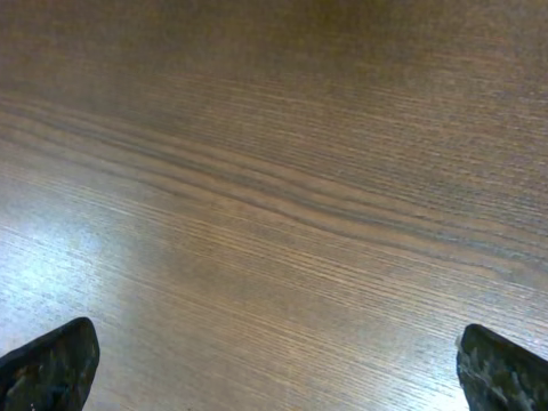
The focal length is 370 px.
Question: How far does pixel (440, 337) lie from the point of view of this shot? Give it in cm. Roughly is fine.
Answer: 20 centimeters

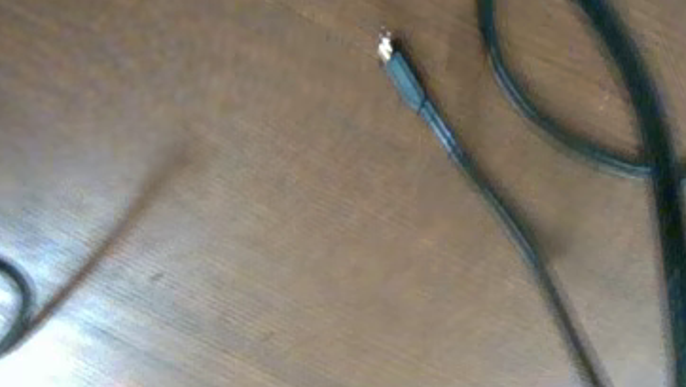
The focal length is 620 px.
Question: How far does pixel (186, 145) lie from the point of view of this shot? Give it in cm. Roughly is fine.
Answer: 26 centimeters

